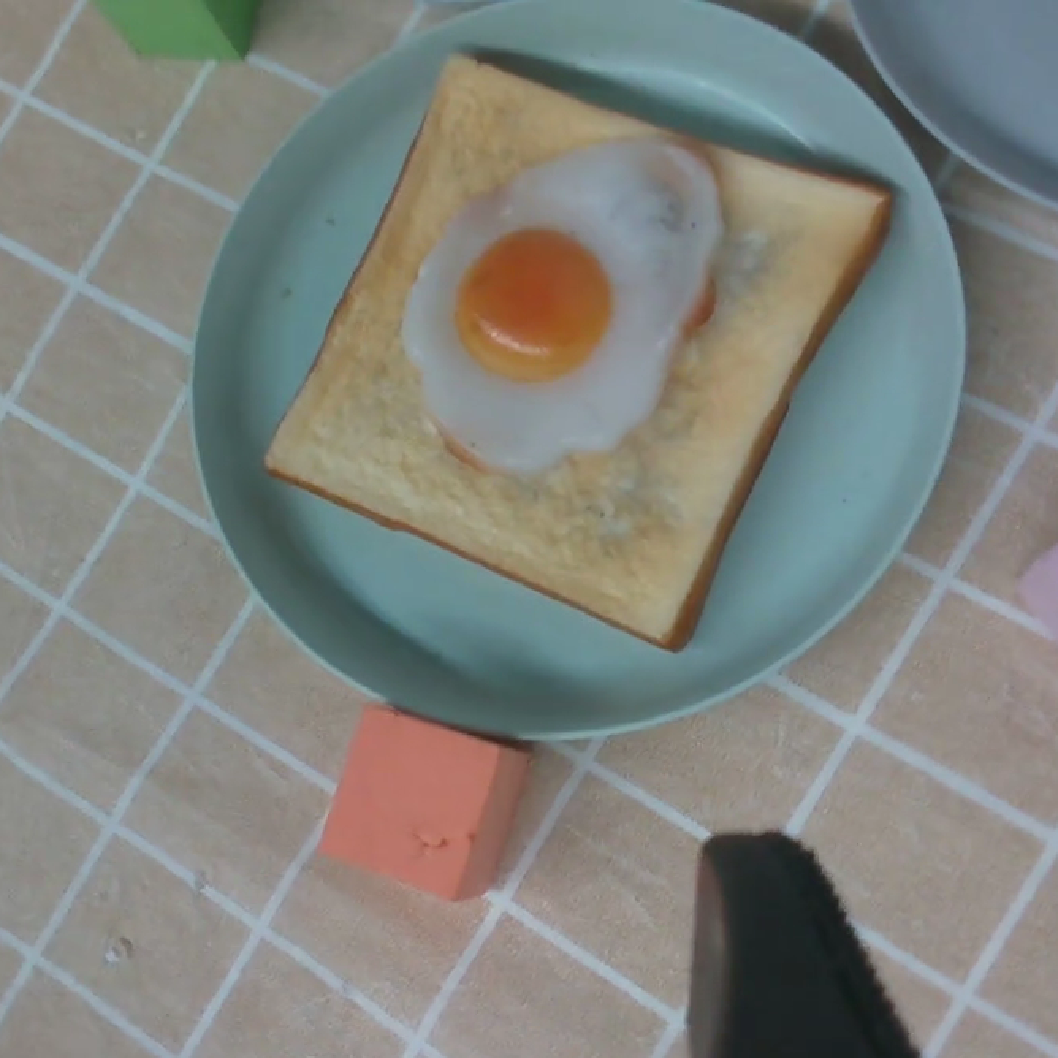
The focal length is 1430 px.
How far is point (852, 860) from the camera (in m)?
0.329
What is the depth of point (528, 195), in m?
0.351
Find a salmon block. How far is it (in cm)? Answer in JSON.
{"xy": [431, 786], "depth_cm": 32.2}
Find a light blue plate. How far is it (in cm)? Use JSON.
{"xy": [445, 639], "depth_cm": 36.1}
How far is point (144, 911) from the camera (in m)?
0.372
